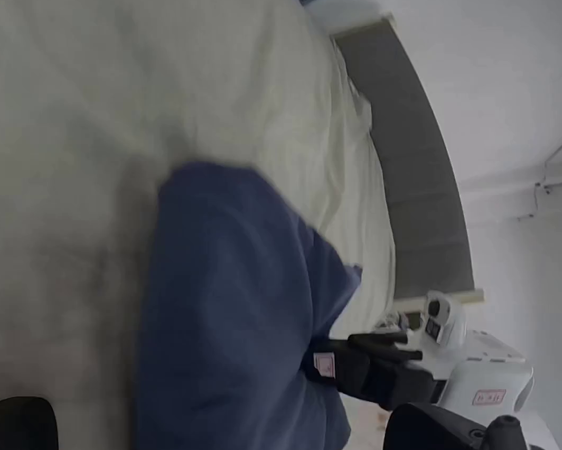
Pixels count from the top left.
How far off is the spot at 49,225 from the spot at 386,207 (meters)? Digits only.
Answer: 1.006
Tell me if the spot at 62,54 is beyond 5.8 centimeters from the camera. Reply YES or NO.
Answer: YES.
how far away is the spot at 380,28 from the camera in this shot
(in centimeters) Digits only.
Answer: 109.0
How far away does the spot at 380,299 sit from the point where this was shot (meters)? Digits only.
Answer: 0.754
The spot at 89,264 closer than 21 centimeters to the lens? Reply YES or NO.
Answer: YES.
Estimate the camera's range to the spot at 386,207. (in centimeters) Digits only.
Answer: 98.5
